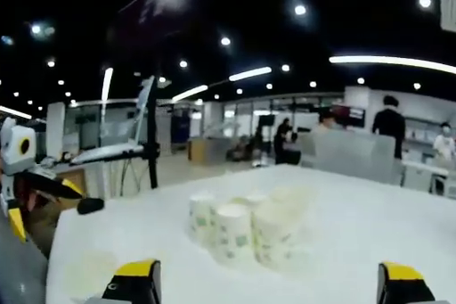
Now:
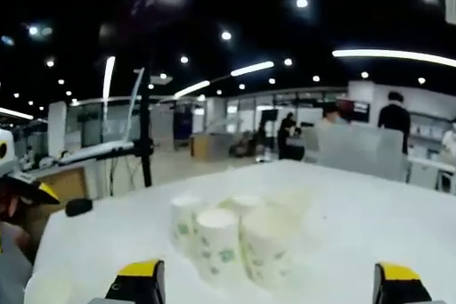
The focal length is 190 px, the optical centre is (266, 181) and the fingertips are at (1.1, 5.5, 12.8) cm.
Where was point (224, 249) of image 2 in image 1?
[240, 234]
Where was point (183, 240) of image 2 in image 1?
[200, 231]
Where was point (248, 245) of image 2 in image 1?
[259, 232]
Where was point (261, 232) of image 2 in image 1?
[270, 221]
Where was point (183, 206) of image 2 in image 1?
[200, 202]
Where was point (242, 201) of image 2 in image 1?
[250, 198]
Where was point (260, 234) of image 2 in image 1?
[269, 222]
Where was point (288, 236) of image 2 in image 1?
[291, 233]
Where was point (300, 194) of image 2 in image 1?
[300, 194]
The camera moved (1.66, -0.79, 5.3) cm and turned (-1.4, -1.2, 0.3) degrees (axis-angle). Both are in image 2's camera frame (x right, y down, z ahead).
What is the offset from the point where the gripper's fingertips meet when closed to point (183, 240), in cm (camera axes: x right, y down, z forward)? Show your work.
In image 1: (200, 231)
Lens distortion: too large to triangulate
Depth ~ 25.1 cm
Right of the camera ~ -12.3 cm
Down from the camera ~ 8.7 cm
Offset = (right, down, depth) - fingertips = (-12.3, 8.7, 25.1) - (1.1, 5.5, 12.8) = (-13.4, 3.2, 12.3) cm
Would the fingertips close on that exact spot? no
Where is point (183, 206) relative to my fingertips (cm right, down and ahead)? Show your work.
In image 1: (200, 202)
Lens distortion: too large to triangulate
Depth ~ 24.2 cm
Right of the camera ~ -11.5 cm
Down from the camera ~ 3.4 cm
Offset = (right, down, depth) - fingertips = (-11.5, 3.4, 24.2) - (1.1, 5.5, 12.8) = (-12.6, -2.1, 11.4) cm
Would the fingertips close on that exact spot? no
